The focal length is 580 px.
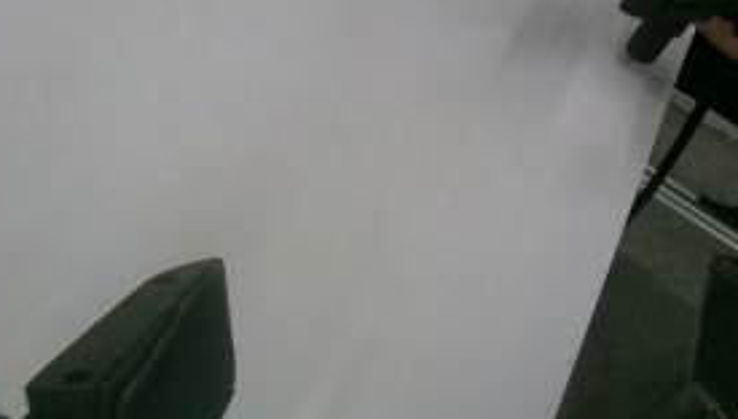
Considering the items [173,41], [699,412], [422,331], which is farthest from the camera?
[699,412]

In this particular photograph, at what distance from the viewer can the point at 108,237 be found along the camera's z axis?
0.792 feet

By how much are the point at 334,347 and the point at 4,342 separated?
4.70 inches

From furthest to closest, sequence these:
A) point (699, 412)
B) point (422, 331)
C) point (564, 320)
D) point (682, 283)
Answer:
point (682, 283), point (699, 412), point (564, 320), point (422, 331)

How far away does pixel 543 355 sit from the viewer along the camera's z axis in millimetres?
268

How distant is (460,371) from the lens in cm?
25.2

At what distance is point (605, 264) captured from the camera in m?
0.309

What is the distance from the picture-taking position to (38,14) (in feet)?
0.950

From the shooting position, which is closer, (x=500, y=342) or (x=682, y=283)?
(x=500, y=342)

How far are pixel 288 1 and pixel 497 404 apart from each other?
0.247m

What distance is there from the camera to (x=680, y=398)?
16.13 inches

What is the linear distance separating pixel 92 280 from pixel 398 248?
0.130m

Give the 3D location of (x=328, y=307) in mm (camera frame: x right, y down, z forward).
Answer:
(-17, 43, 252)

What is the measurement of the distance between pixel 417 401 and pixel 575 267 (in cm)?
12.1

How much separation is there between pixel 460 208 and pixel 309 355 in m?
0.114

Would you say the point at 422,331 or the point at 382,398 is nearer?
the point at 382,398

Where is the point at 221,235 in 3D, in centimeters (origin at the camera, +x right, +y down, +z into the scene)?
(-6.3, 1.1, 25.6)

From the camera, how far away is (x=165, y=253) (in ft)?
0.802

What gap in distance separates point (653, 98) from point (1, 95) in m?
0.384

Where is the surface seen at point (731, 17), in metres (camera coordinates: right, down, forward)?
(0.182, -0.096, 0.287)

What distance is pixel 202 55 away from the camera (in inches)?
12.02

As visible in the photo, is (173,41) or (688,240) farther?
(688,240)

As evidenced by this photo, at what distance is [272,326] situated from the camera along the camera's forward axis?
241 millimetres
